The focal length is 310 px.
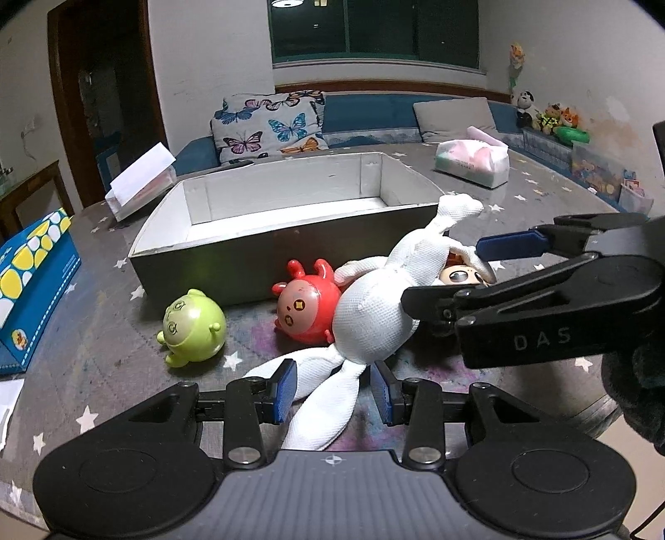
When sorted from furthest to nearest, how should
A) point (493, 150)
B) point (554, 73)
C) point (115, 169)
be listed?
point (115, 169)
point (554, 73)
point (493, 150)

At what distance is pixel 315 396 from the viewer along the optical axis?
172 millimetres

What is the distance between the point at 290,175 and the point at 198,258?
0.687 feet

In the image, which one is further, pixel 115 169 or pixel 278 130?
pixel 115 169

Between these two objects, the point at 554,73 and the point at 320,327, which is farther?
the point at 554,73

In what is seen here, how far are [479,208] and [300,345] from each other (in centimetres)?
17.5

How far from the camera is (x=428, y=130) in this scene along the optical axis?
5.914 ft

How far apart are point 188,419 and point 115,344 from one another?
0.757ft

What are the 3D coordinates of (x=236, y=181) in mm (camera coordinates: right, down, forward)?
(-129, -146, 371)

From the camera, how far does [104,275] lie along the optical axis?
1.071ft

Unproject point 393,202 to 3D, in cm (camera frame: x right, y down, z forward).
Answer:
(7.6, -11.6, 38.2)

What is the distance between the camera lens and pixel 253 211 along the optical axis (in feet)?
1.317

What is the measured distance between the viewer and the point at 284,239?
23.0 cm

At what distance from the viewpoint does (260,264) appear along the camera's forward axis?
24.2cm

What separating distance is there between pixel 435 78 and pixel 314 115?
4.885ft

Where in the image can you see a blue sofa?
[374, 111]

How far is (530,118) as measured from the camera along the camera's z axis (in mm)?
1797

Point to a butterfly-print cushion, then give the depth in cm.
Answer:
[266,126], 149.6 cm

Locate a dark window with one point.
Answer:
(374, 30)

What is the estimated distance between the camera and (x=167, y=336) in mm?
191
